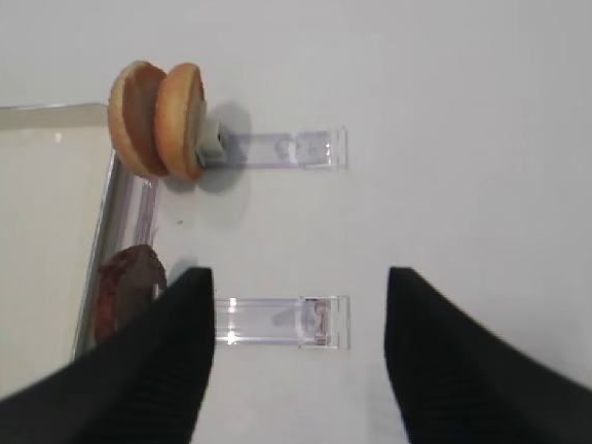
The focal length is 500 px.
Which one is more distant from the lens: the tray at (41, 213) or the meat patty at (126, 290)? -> The tray.
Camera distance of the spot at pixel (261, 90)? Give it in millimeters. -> 460 mm.
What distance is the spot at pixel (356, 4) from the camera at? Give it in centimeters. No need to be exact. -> 48 cm.
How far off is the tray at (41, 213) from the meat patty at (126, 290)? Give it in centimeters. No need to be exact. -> 17 cm.
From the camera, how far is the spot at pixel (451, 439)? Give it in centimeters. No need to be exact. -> 8 cm.
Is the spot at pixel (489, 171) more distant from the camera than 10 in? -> Yes.
